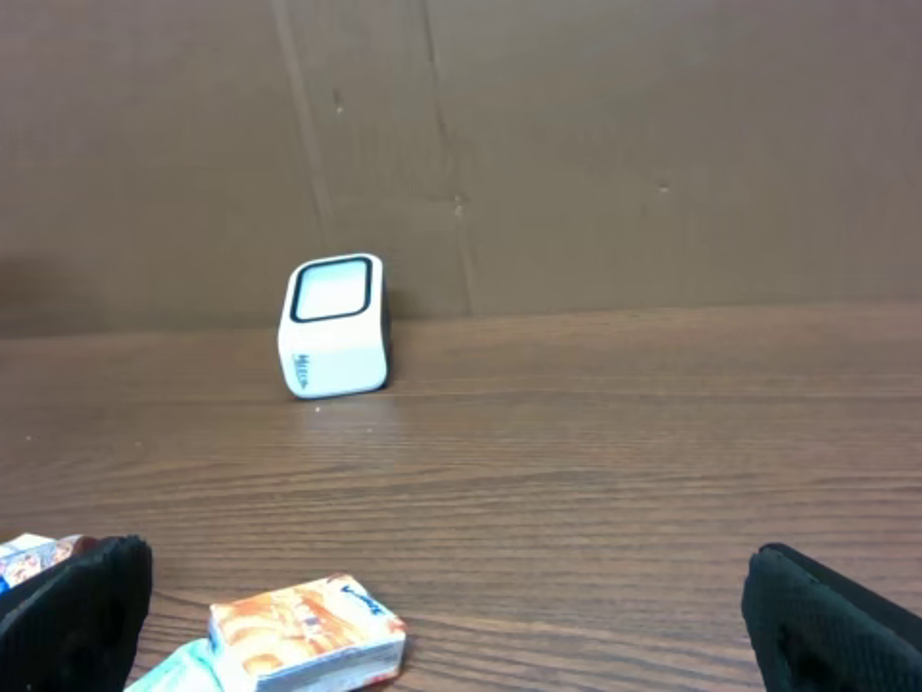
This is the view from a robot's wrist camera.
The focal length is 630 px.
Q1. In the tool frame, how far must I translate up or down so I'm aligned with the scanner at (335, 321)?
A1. 0.129 m down

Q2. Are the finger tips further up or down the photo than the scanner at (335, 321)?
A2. down

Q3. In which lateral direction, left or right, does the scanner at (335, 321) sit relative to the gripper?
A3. left

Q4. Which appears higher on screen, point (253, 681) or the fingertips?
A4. the fingertips

